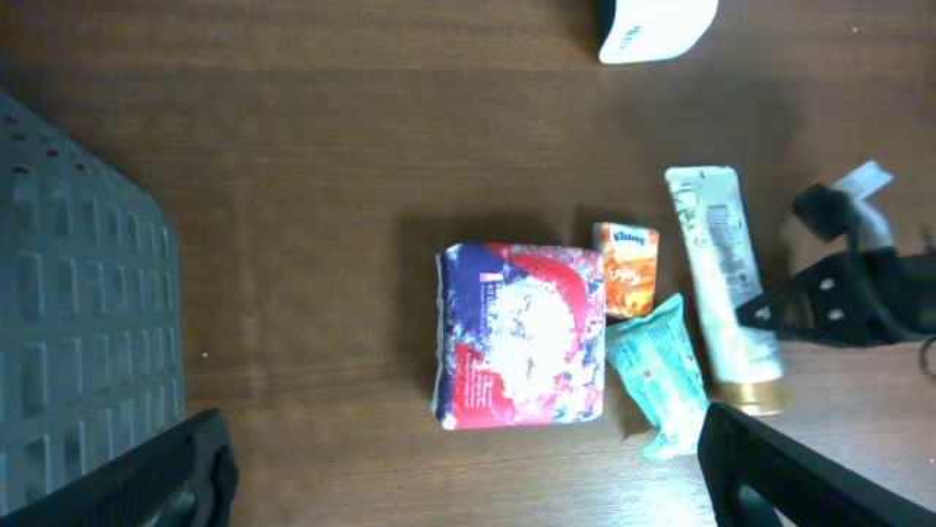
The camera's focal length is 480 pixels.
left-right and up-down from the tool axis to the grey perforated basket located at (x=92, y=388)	left by 0.187m, down by 0.086m
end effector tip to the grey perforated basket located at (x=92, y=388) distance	0.234m
